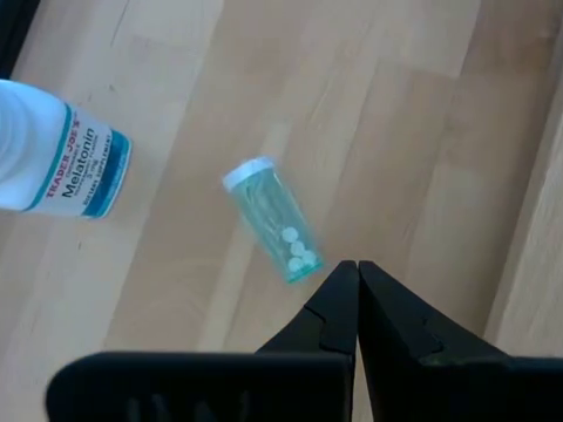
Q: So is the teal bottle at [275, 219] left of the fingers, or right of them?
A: Looks like left.
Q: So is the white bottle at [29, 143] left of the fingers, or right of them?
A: Looks like left.
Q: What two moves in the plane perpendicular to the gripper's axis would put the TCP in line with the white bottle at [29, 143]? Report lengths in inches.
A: Move the gripper 4.6 in left and 1.3 in up.
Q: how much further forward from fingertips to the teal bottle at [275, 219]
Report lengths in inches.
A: Roughly 3.5 in.
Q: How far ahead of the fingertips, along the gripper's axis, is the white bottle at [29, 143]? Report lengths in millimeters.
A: Still 41 mm.
